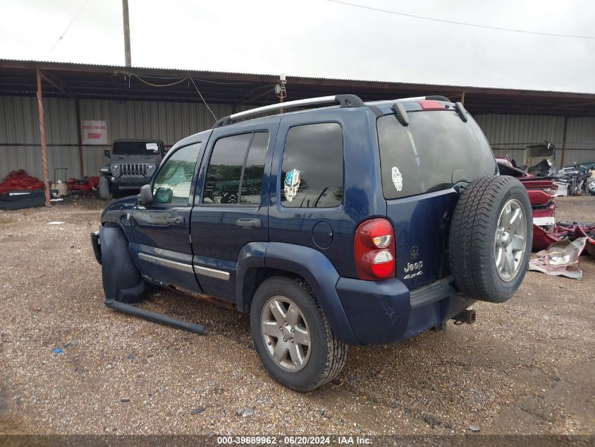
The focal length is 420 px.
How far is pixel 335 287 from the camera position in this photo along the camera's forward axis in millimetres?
2459

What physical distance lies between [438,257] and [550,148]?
17.4 metres

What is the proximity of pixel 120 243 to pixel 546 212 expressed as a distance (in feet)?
21.5

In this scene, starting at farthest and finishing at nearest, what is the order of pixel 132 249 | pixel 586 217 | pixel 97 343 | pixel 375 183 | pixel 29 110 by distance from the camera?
pixel 29 110
pixel 586 217
pixel 132 249
pixel 97 343
pixel 375 183

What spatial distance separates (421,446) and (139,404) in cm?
178

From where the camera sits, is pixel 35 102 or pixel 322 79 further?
pixel 35 102

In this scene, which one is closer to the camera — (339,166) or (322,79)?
(339,166)

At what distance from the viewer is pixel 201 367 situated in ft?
10.7

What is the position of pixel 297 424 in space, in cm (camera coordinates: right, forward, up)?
(0, 256, -121)

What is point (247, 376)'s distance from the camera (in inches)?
123

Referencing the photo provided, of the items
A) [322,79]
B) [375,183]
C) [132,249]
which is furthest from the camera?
[322,79]

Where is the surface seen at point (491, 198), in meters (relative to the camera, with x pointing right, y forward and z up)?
(1.14, 2.50, 0.15)

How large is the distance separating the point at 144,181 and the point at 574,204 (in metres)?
14.6

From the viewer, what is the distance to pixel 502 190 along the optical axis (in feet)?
8.39

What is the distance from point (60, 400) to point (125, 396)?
16.5 inches

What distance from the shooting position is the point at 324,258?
2514mm

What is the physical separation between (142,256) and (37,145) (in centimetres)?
1718

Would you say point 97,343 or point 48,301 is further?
point 48,301

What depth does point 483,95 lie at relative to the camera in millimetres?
17743

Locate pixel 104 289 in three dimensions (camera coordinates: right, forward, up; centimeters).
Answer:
(-202, 446, -69)

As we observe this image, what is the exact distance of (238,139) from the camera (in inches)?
131

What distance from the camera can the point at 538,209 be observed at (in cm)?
702

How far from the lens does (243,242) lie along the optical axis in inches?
120
